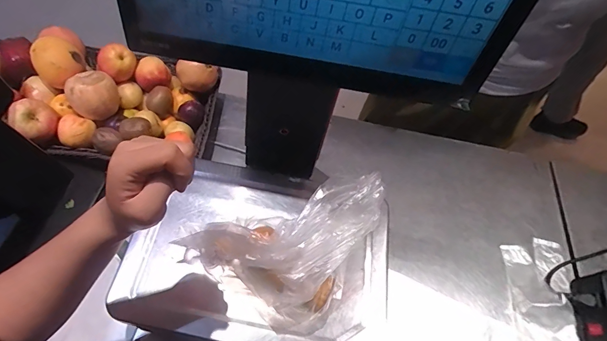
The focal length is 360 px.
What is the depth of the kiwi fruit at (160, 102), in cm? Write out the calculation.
Opposite edges: (160, 85), (160, 119)
Real size ≈ 7.1 cm
Size in the image = 119 - 85 = 34 px
Depth = focal length · real size / size in the image = 360 · 7.1 / 34 = 75.2 cm
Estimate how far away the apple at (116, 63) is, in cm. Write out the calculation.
Opposite edges: (96, 63), (137, 63)
Real size ≈ 8.4 cm
Size in the image = 137 - 96 = 41 px
Depth = focal length · real size / size in the image = 360 · 8.4 / 41 = 73.8 cm
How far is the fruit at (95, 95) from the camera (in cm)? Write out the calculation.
Opposite edges: (65, 95), (119, 95)
Real size ≈ 10.7 cm
Size in the image = 119 - 65 = 54 px
Depth = focal length · real size / size in the image = 360 · 10.7 / 54 = 71.3 cm
